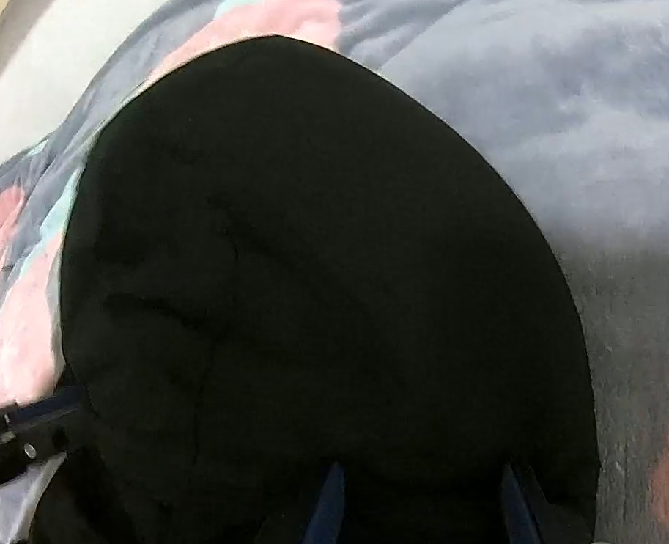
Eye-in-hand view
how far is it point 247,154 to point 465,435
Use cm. 9.8 cm
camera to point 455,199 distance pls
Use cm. 11.6 cm
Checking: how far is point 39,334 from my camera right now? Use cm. 30.7 cm
